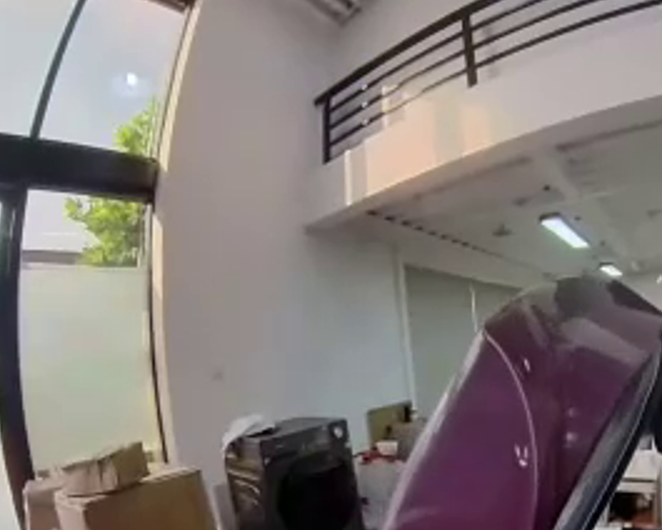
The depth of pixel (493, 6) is 248 cm.
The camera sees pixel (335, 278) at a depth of 358 cm.
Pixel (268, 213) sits 330 cm from the camera.
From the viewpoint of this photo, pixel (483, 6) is 250 cm away.
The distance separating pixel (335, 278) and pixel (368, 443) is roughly 156 cm.
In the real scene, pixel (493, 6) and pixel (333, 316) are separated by 280 cm, point to point.
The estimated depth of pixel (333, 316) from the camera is 347 cm.
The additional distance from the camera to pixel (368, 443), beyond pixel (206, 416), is 73 cm.
